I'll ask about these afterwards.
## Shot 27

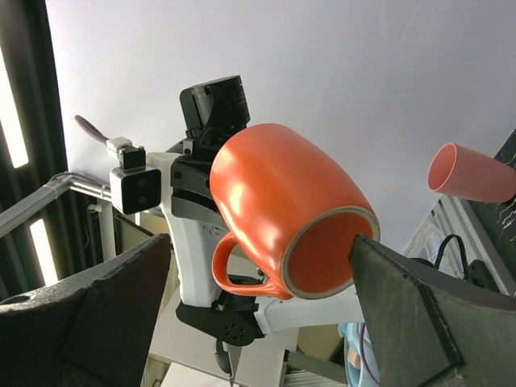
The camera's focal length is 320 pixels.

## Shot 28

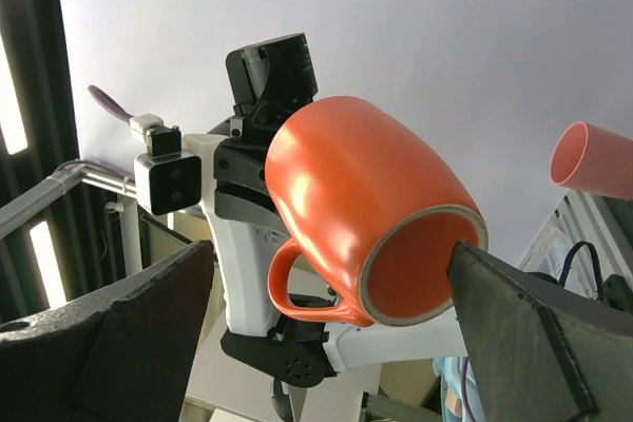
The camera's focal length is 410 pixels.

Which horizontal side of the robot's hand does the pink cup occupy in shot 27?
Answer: right
